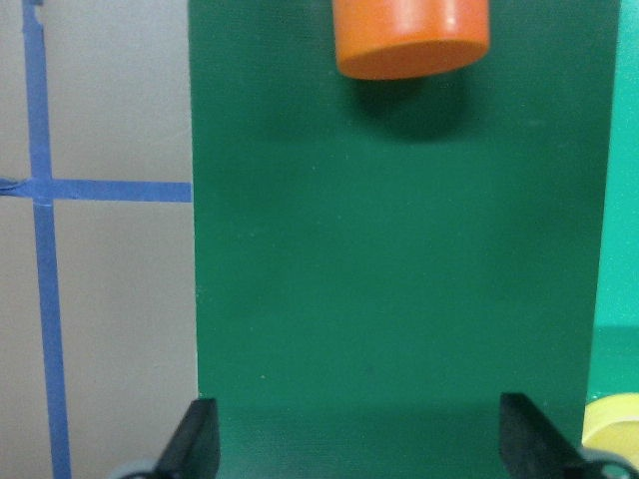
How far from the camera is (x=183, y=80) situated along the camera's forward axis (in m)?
0.23

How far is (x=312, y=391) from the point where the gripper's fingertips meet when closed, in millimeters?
22

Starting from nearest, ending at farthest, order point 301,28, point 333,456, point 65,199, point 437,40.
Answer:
point 437,40, point 301,28, point 333,456, point 65,199

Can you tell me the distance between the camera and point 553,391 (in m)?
0.18

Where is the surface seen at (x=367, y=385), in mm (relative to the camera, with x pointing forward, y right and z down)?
(176, 18, 55)

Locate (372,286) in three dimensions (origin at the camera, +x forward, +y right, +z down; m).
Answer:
(0.171, 0.019, 0.017)

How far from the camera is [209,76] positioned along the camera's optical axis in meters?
0.16

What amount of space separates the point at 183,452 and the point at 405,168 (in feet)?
0.37

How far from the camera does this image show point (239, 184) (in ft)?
0.54

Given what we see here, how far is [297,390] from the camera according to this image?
0.17 m

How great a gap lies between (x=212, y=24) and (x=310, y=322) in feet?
0.36

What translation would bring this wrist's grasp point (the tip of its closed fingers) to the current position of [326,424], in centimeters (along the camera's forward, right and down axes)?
(1.8, -1.0, 1.3)

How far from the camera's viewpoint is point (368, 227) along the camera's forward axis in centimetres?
16.7

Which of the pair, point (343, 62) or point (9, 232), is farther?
point (9, 232)

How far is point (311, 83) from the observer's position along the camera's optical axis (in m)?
0.16

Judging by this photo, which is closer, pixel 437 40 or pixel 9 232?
pixel 437 40

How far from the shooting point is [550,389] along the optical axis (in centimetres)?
17.7

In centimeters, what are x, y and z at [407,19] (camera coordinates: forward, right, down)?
(11.9, 2.2, -5.7)

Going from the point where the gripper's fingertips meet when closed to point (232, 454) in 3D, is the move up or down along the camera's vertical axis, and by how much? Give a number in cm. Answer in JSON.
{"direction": "down", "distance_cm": 2.5}

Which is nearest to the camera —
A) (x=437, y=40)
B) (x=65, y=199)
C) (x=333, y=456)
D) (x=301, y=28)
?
(x=437, y=40)

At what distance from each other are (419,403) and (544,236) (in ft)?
0.26

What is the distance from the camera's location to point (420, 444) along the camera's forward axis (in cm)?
18.0

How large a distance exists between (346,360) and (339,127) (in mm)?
86

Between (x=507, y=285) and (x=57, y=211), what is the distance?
0.700 ft

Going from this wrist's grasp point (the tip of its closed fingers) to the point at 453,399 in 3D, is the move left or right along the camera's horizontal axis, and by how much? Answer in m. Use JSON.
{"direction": "right", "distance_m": 0.039}

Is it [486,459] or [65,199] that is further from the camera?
[65,199]

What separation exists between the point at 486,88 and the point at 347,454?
145mm
